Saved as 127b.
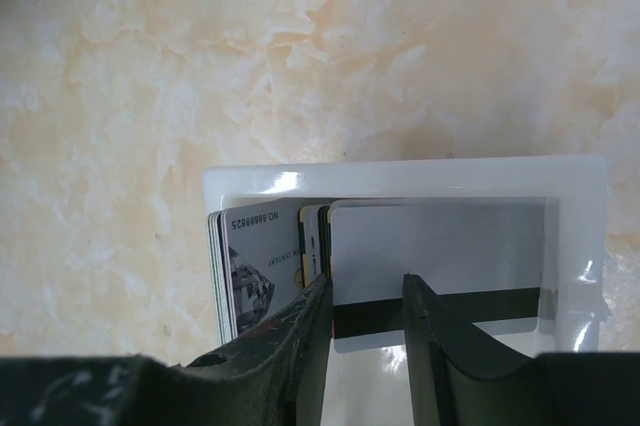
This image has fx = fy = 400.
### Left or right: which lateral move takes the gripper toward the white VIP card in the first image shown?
right

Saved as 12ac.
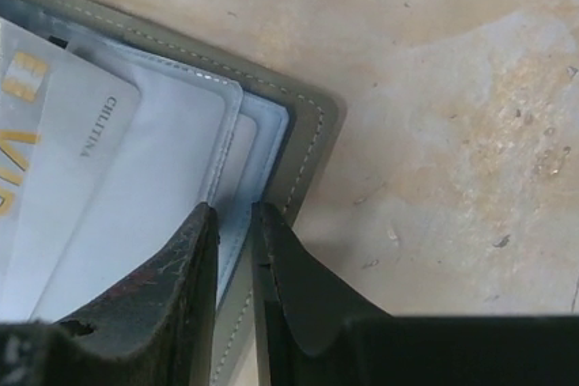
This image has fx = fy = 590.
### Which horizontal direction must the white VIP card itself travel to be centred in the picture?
right

